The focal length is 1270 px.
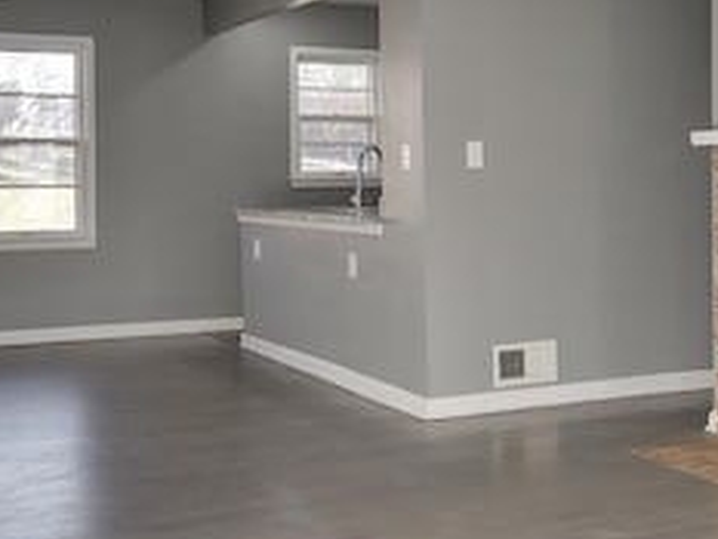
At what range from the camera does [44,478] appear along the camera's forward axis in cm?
495

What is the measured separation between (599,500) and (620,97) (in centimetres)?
250

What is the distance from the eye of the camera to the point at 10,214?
8806mm

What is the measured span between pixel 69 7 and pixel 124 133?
956 millimetres

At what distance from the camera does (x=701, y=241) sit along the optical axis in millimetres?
6418

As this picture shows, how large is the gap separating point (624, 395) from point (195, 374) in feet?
8.18

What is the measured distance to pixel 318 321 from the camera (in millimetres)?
7129

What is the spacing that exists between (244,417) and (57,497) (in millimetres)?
1496

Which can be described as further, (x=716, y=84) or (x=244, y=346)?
(x=244, y=346)

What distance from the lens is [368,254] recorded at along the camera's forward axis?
649 centimetres

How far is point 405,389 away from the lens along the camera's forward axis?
6.10m

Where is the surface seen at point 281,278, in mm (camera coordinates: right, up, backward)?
(-453, -46, -7633)

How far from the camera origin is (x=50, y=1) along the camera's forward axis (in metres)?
8.76

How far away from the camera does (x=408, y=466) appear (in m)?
4.97

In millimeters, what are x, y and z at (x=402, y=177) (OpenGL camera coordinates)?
(211, 450, -6088)

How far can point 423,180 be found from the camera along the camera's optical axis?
5857 mm

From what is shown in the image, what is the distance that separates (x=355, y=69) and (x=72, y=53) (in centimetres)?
209

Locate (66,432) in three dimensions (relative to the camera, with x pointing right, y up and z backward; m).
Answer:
(-1.29, -0.71, -5.80)

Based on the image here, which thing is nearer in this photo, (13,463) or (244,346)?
(13,463)

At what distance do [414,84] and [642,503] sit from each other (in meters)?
2.40
